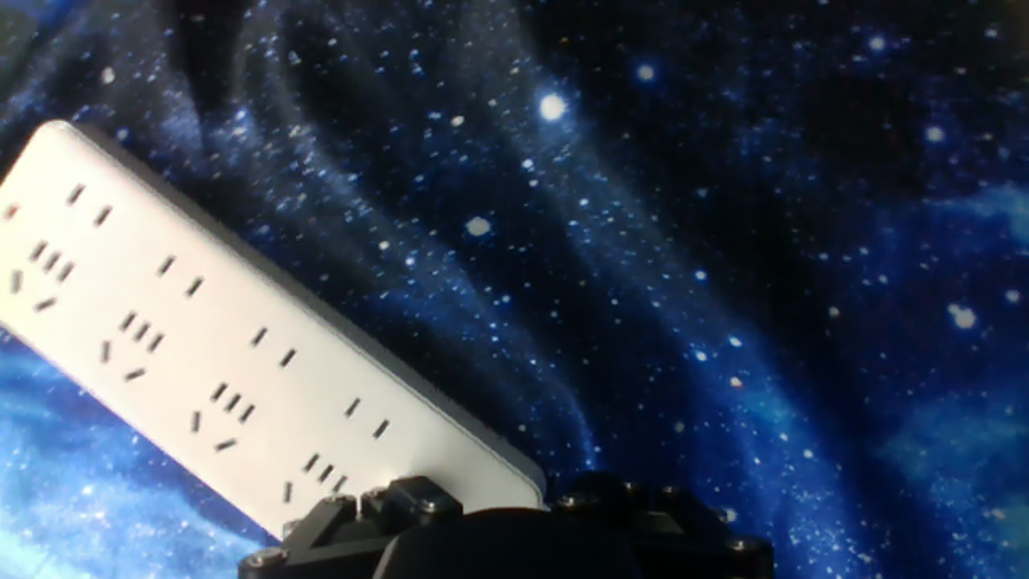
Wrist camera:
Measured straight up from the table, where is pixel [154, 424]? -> 0.026 m.
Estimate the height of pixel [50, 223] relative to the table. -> 0.026 m.
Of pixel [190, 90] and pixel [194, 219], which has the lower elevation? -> Pixel [190, 90].
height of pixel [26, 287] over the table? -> 0.026 m.
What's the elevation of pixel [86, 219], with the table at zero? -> 0.026 m.
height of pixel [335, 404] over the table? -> 0.026 m.
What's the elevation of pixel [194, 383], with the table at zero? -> 0.026 m.
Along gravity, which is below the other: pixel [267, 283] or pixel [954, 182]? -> Pixel [954, 182].
